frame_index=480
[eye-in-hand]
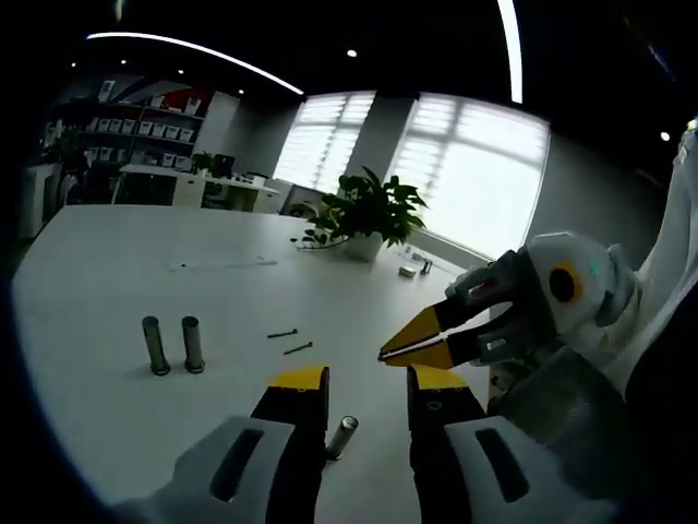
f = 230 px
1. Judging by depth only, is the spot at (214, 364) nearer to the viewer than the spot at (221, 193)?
Yes
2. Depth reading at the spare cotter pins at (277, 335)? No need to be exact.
0.3 m
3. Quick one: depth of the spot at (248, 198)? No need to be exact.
3.0 m
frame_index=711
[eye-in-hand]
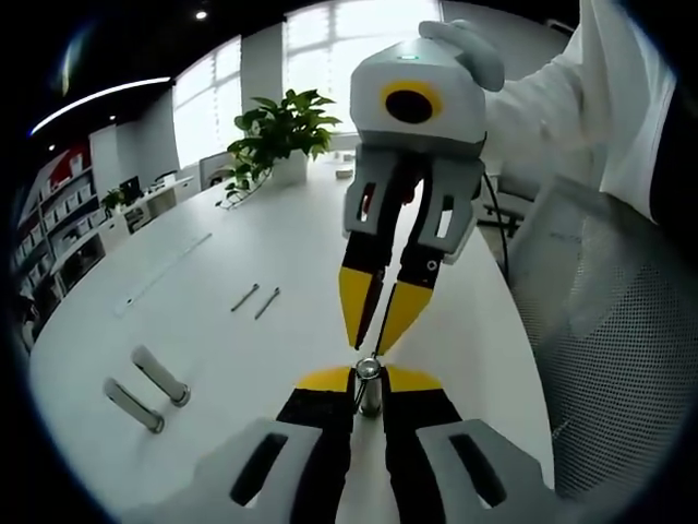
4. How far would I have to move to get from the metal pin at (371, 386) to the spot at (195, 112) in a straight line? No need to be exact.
4.2 m
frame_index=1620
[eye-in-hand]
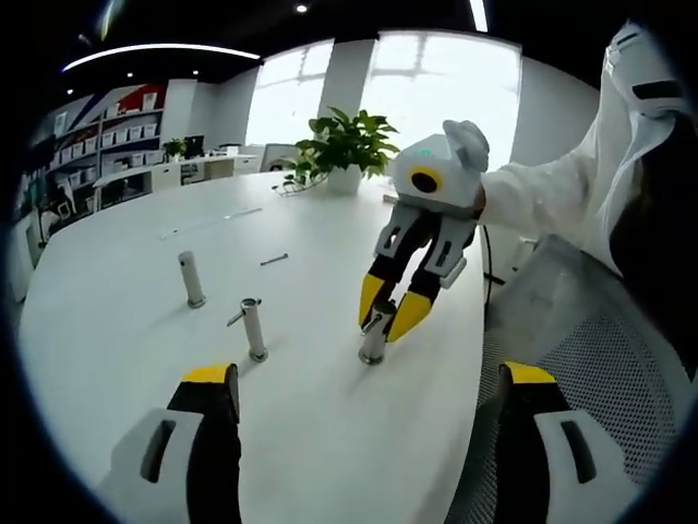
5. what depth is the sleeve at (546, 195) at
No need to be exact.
0.2 m
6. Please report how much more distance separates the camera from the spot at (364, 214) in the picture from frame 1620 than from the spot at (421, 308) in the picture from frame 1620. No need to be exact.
0.5 m
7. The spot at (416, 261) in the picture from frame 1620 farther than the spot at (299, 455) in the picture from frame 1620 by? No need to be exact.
0.3 m
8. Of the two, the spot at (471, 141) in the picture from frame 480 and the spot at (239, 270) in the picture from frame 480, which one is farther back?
The spot at (471, 141) in the picture from frame 480
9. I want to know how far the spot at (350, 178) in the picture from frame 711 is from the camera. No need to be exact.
0.8 m
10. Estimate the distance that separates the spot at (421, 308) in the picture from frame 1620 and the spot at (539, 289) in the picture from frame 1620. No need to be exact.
0.2 m
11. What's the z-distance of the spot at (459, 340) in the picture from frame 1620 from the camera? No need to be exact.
0.3 m
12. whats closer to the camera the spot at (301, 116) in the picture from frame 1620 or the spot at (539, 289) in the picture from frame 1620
The spot at (539, 289) in the picture from frame 1620
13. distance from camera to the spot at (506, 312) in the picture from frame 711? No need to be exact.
0.2 m
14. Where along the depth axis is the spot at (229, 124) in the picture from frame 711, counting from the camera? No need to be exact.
2.3 m
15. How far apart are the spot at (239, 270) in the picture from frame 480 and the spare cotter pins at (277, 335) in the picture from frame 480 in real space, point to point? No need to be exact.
0.2 m
